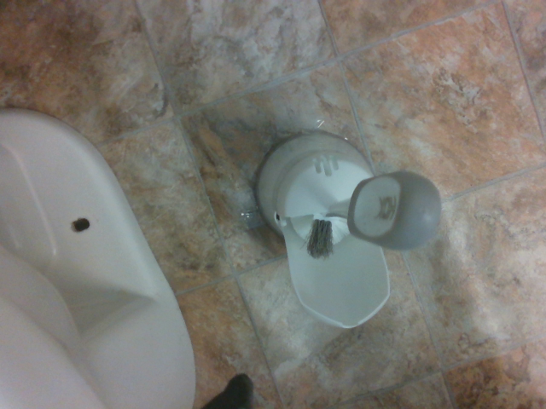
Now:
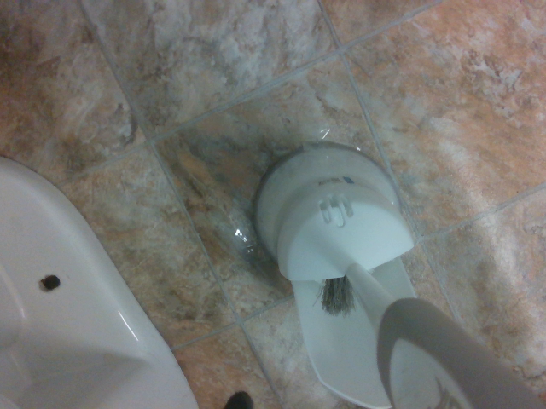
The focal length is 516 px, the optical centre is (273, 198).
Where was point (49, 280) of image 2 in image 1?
[81, 223]
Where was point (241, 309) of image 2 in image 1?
[237, 264]
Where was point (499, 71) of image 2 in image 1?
[462, 86]
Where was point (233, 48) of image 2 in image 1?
[253, 48]
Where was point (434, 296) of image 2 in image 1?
[398, 267]
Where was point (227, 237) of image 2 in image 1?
[232, 201]
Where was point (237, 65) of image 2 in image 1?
[255, 61]
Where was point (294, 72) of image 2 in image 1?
[300, 72]
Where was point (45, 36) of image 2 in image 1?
[102, 22]
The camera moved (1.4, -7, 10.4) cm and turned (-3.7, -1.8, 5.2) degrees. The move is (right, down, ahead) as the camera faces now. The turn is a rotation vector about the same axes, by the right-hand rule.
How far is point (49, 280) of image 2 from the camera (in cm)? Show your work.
In image 1: (81, 223)
Lens distortion: small
Without the rotation = (81, 223) rotated by (3.7, 1.8, -5.2) degrees = (101, 206)
Parallax in y = 206 − 280 = -74 px
Pixels from centre = 206 − 198 = 8 px
Depth = (focal length × move down − pixels from centre × move ahead) ÷ parallax = (516 × (-7) − 8 × 10.4) ÷ (-74) = (-3612 − 83.2) ÷ (-74) = -3695.2 ÷ (-74) = 49.9 cm
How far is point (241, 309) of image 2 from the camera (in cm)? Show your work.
In image 1: (237, 264)
Lens distortion: small
Without the rotation = (237, 264) rotated by (3.7, 1.8, -5.2) degrees = (258, 233)
Parallax in y = 233 − 309 = -76 px
Pixels from centre = 233 − 198 = 35 px
Depth = (focal length × move down − pixels from centre × move ahead) ÷ parallax = (516 × (-7) − 35 × 10.4) ÷ (-76) = (-3612 − 364) ÷ (-76) = -3976 ÷ (-76) = 52.3 cm
